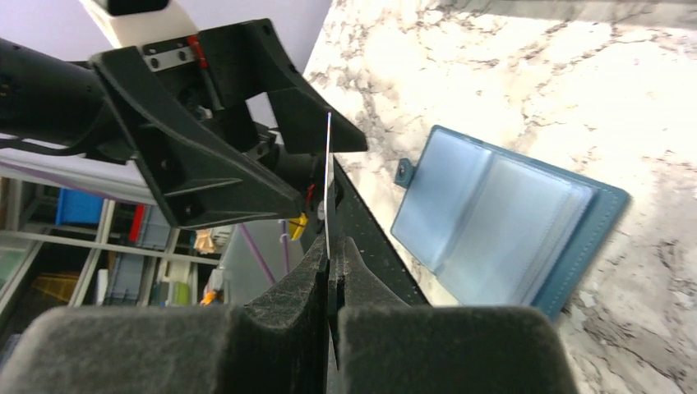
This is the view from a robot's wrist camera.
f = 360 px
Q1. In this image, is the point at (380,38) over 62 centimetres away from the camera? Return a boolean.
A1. False

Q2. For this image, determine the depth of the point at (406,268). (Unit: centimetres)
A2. 30.4 centimetres

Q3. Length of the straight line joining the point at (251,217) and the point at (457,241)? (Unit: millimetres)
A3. 140 millimetres

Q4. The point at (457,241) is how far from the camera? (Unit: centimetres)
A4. 24.8 centimetres

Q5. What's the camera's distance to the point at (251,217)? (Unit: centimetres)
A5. 19.8 centimetres

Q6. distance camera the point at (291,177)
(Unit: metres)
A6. 0.468 metres

